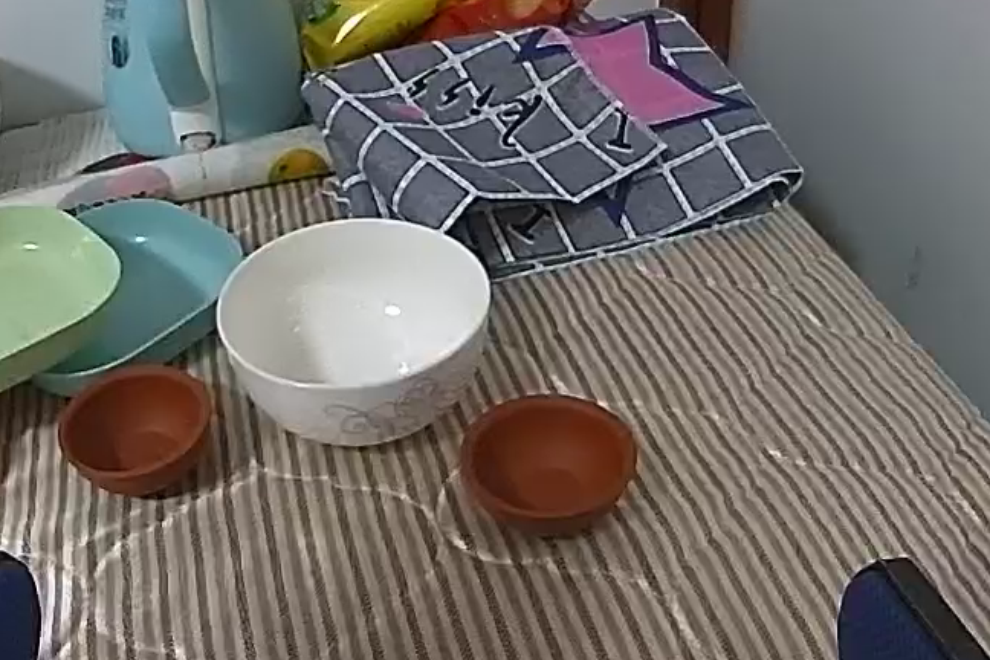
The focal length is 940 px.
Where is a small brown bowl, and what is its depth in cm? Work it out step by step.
Pixel: (544, 460)
Edges: (462, 447), (629, 480)
Apparent size = √((629 − 462)² + (480 − 447)²) = 170 px
Actual size ≈ 7.0 cm
Depth = focal length × actual size ÷ apparent size = 940 × 7.0 ÷ 170 = 38.7 cm
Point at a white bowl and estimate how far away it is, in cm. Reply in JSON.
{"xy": [349, 329], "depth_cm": 46.0}
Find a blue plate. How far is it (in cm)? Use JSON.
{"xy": [171, 252], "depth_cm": 53.4}
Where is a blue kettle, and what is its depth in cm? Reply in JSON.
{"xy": [196, 19], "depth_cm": 57.1}
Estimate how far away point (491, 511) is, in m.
0.36
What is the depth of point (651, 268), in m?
0.52
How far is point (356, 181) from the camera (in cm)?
55.2
